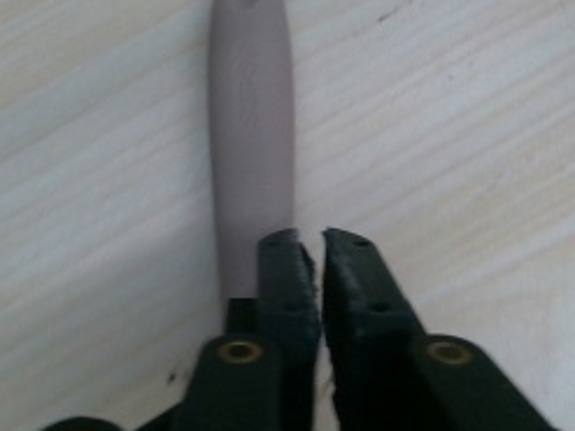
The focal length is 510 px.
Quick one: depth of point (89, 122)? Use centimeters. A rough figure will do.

Approximately 15 centimeters

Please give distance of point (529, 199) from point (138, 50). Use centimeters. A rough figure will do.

Approximately 12 centimeters

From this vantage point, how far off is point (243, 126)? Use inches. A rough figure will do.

Approximately 5 inches

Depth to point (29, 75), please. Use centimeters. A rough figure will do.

Approximately 15 centimeters

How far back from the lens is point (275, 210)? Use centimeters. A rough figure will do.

Approximately 13 centimeters

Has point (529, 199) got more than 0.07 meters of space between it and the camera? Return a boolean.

True

